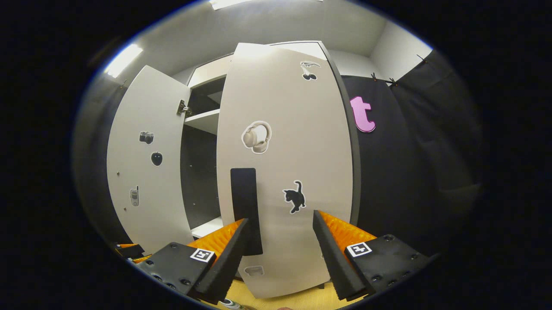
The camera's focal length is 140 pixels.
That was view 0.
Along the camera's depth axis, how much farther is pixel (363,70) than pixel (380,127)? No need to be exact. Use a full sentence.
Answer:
Subtracting the depth of pixel (380,127) from that of pixel (363,70) gives 13 centimeters.
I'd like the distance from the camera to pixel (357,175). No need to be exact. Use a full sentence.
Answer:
By my estimate, pixel (357,175) is 23 centimeters from the camera.
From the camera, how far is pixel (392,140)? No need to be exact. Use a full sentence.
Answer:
The picture puts pixel (392,140) at a depth of 63 centimeters.
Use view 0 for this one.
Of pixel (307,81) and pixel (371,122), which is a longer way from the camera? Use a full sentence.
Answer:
Checking pixel (307,81) against pixel (371,122), the farther from the camera turns out to be pixel (371,122).
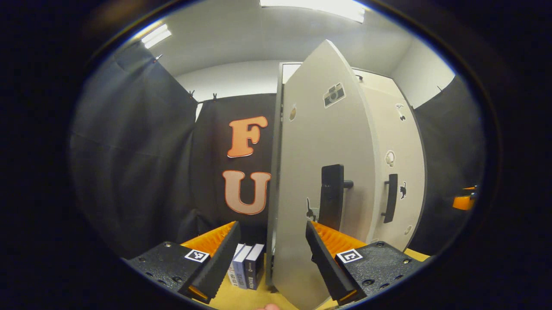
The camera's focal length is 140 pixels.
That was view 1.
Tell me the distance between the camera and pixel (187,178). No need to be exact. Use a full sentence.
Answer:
From where the picture was taken, pixel (187,178) is about 75 centimeters away.
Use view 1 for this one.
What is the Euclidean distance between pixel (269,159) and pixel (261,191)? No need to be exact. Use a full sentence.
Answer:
The Euclidean distance from pixel (269,159) to pixel (261,191) measures 23 centimeters.
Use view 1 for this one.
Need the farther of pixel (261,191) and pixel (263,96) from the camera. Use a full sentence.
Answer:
Of pixel (261,191) and pixel (263,96), the more distant from the viewpoint is pixel (263,96).
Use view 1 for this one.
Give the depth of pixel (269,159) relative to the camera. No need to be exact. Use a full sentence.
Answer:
The estimated depth of pixel (269,159) from the camera is 85 centimeters.
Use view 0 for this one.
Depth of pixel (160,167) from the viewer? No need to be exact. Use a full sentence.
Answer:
Pixel (160,167) is at a depth of 27 centimeters.
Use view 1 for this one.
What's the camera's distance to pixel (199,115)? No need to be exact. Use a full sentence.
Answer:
The distance from the camera to pixel (199,115) is 94 centimeters.
